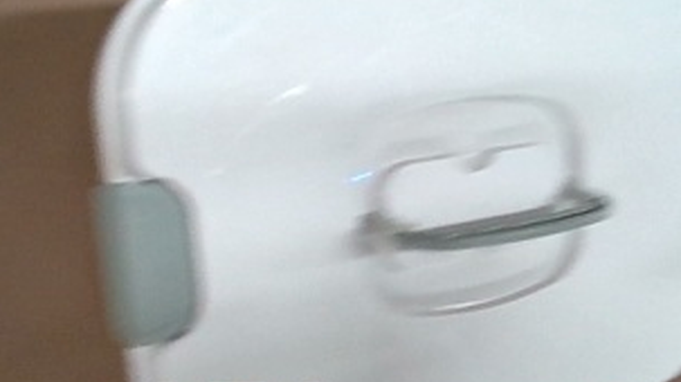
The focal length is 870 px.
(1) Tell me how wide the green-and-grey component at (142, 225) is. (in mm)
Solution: About 34 millimeters
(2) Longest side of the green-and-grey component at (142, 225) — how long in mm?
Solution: About 62 millimeters
